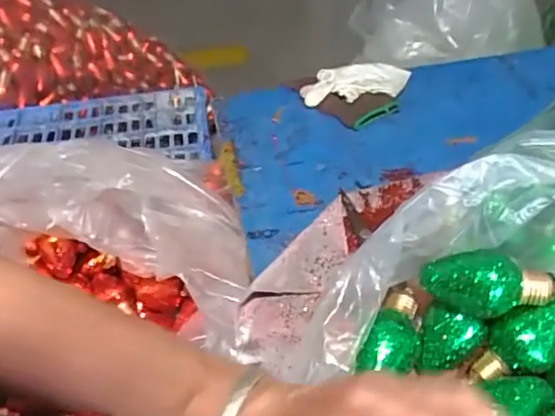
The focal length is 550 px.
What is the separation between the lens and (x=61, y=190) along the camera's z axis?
0.692m

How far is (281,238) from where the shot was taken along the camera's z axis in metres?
0.560

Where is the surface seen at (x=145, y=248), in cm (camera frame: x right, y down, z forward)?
(-16.7, 5.3, 70.6)

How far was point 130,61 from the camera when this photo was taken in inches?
59.51

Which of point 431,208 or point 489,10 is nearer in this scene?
point 431,208

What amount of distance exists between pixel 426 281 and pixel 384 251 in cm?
4.3

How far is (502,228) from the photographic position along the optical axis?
1.387 ft

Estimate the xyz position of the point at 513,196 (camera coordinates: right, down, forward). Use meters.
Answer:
(0.178, -0.009, 0.404)

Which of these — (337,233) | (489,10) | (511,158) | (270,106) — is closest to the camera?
(511,158)

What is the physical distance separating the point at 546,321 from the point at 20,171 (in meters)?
0.574

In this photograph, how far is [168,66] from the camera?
5.400ft

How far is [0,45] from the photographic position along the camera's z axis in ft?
3.908

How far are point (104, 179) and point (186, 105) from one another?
0.560 metres

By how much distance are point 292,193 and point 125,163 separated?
225 millimetres

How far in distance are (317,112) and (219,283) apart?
0.263m

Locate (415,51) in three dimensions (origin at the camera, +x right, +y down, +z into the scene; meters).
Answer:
(0.249, -0.281, 0.984)

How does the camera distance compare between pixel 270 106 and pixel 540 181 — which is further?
pixel 270 106

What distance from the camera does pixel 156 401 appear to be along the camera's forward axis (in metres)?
0.277

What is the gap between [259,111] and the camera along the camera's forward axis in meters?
0.721

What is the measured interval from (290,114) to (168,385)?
1.610ft

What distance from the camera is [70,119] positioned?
118.6 centimetres

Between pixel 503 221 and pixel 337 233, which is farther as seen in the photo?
pixel 337 233

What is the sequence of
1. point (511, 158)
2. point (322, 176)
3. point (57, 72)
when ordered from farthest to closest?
point (57, 72) > point (322, 176) > point (511, 158)
